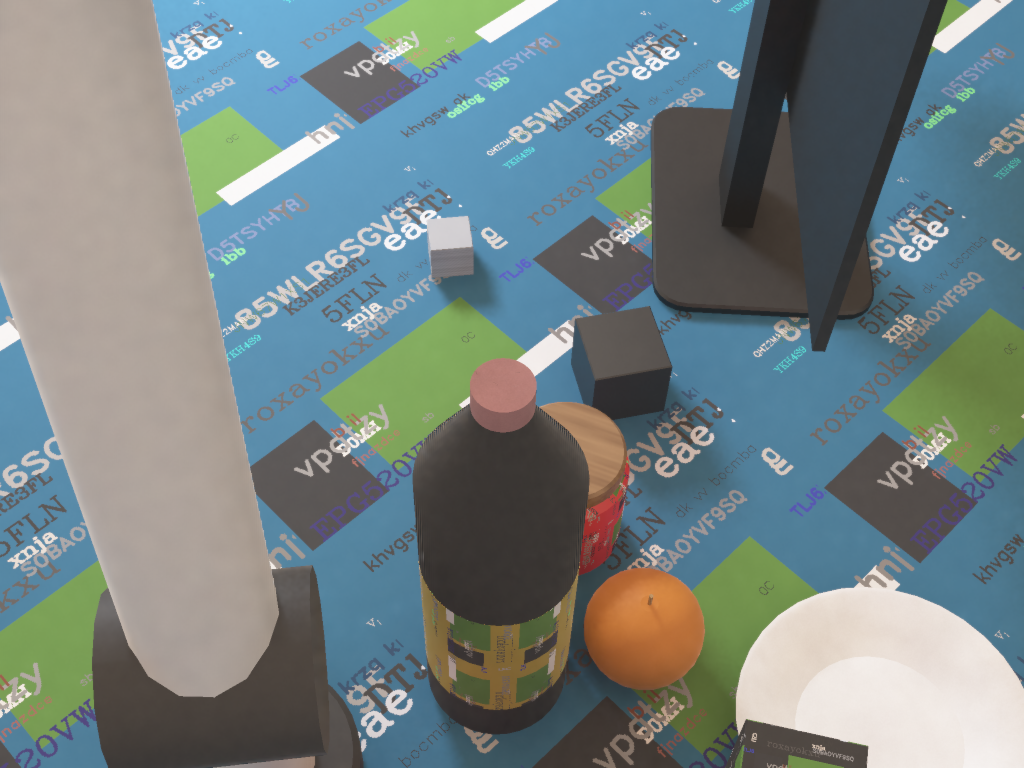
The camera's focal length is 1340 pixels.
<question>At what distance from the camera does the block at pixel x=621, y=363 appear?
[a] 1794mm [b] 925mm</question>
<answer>b</answer>
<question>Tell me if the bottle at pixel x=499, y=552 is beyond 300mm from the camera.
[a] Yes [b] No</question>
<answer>a</answer>
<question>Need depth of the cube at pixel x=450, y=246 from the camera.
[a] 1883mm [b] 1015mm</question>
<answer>b</answer>
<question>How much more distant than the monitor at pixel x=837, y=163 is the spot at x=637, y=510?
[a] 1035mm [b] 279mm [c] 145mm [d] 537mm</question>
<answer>c</answer>
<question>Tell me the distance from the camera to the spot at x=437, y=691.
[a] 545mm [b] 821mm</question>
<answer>b</answer>
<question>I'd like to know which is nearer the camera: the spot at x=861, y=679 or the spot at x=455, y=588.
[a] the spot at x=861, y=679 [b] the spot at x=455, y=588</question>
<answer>b</answer>
